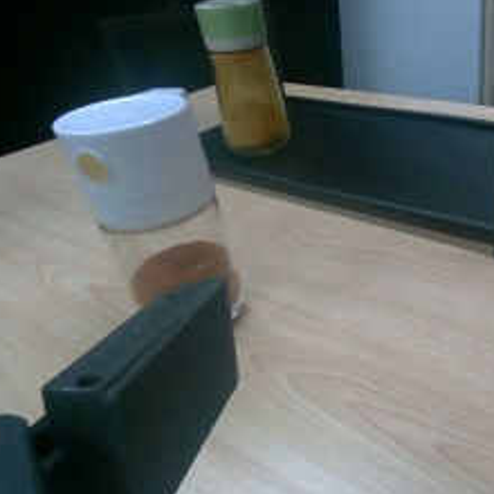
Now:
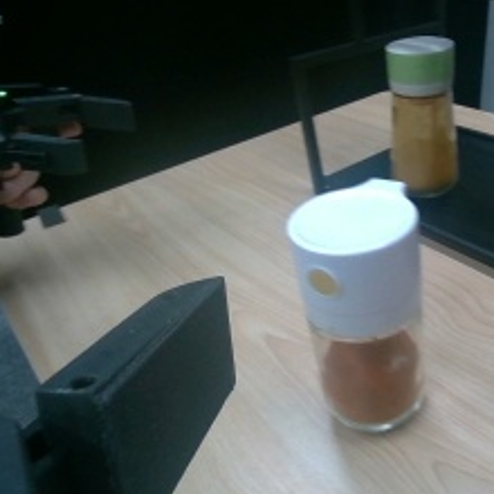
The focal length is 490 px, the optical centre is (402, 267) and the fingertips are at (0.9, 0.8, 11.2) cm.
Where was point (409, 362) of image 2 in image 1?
[218, 263]
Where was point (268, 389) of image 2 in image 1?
[90, 327]
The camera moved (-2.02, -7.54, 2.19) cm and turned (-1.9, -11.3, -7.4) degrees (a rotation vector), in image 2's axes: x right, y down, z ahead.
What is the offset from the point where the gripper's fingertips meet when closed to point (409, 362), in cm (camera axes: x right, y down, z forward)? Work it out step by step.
Same point in image 1: (218, 263)
Lens distortion: small
Without the rotation = (218, 263) rotated by (1.9, 11.3, 7.4) degrees = (324, 231)
Disparity in y = 231 − 362 = -131 px
Pixels from centre = 231 − 267 = -36 px
Depth = (focal length × move down − pixels from centre × move ahead) ÷ disparity = (490 × (-7.54) − (-36) × 2.19) ÷ (-131) = (-3694.6 − (-78.84)) ÷ (-131) = -3615.76 ÷ (-131) = 27.6 cm
Right of the camera = (x − centre x) × depth ÷ focal length = (409 − 402) × 27.6 ÷ 490 = 0.4 cm
Down from the camera = (y − centre y) × depth ÷ focal length = (362 − 267) × 27.6 ÷ 490 = 5.4 cm
From the fingertips = (right, down, depth) − fingertips = (0.4, 5.4, 27.6) − (0.9, 0.8, 11.2) = (-0.5, 4.6, 16.4) cm
Between the fingers? no
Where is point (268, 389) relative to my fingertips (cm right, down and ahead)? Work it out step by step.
Same point in image 1: (90, 327)
Lens distortion: small
Without the rotation = (90, 327) rotated by (1.9, 11.3, 7.4) degrees = (209, 275)
Disparity in y = 275 − 389 = -114 px
Pixels from centre = 275 − 267 = 8 px
Depth = (focal length × move down − pixels from centre × move ahead) ÷ disparity = (490 × (-7.54) − 8 × 2.19) ÷ (-114) = (-3694.6 − 17.52) ÷ (-114) = -3712.12 ÷ (-114) = 32.6 cm
Right of the camera = (x − centre x) × depth ÷ focal length = (268 − 402) × 32.6 ÷ 490 = -8.9 cm
Down from the camera = (y − centre y) × depth ÷ focal length = (389 − 267) × 32.6 ÷ 490 = 8.1 cm
From the fingertips = (right, down, depth) − fingertips = (-8.9, 8.1, 32.6) − (0.9, 0.8, 11.2) = (-9.8, 7.3, 21.4) cm
Between the fingers? no
